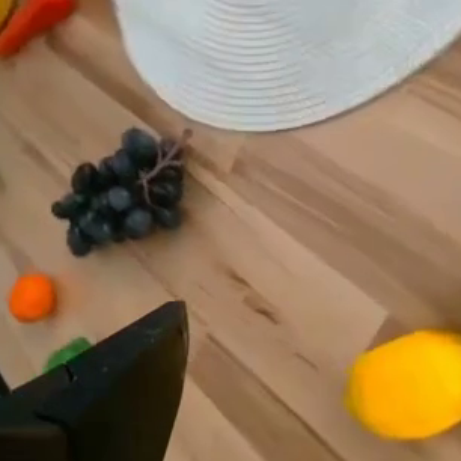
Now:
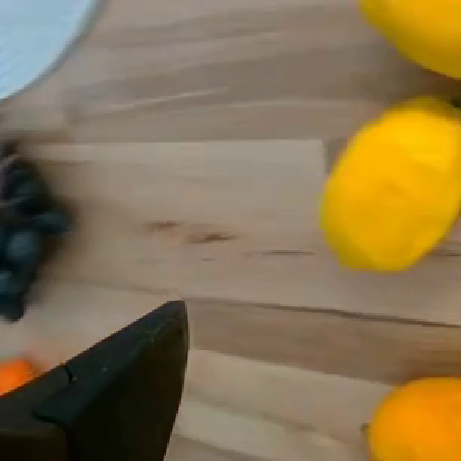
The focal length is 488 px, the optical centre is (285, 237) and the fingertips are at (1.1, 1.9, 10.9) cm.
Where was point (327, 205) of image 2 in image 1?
[362, 363]
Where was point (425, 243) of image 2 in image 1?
[409, 434]
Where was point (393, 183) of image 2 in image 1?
[416, 380]
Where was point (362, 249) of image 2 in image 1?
[364, 406]
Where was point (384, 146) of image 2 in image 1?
[426, 355]
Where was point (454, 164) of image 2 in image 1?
out of view
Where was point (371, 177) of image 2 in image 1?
[404, 366]
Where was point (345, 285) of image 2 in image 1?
[329, 415]
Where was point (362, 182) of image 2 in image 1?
[396, 366]
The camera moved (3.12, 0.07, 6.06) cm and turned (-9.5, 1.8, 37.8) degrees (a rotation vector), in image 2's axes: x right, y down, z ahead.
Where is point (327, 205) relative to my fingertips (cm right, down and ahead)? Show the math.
In image 1: (362, 363)
Lens distortion: small
With the camera's turn undone = (362, 363) rotated by (9.5, -1.8, -37.8) degrees = (380, 218)
Disparity in x = 380 - 327 = 53 px
Pixels from centre = 380 - 285 = 95 px
Depth = (focal length · move right - pixels from centre · move ahead) / disparity = (488 · 3.12 - 95 · 6.06) / 53 = (1522.56 - 575.7) / 53 = 946.86 / 53 = 17.9 cm
Right of the camera = (x - centre x) · depth / focal length = (327 - 285) · 17.9 / 488 = 1.5 cm
Down from the camera = (y - centre y) · depth / focal length = (205 - 237) · 17.9 / 488 = -1.2 cm
From the fingertips = (right, down, depth) - fingertips = (1.5, -1.2, 17.9) - (1.1, 1.9, 10.9) = (0.4, -3.1, 7.0) cm
Would the fingertips close on that exact spot? no
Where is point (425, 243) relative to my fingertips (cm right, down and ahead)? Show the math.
In image 1: (409, 434)
Lens distortion: small
With the camera's turn undone = (409, 434) rotated by (9.5, -1.8, -37.8) degrees = (455, 244)
Disparity in x = 455 - 425 = 30 px
Pixels from centre = 455 - 285 = 170 px
Depth = (focal length · move right - pixels from centre · move ahead) / disparity = (488 · 3.12 - 170 · 6.06) / 30 = (1522.56 - 1030.2) / 30 = 492.36 / 30 = 16.4 cm
Right of the camera = (x - centre x) · depth / focal length = (425 - 285) · 16.4 / 488 = 4.7 cm
Down from the camera = (y - centre y) · depth / focal length = (243 - 237) · 16.4 / 488 = 0.2 cm
From the fingertips = (right, down, depth) - fingertips = (4.7, 0.2, 16.4) - (1.1, 1.9, 10.9) = (3.6, -1.7, 5.5) cm
Would the fingertips close on that exact spot? no
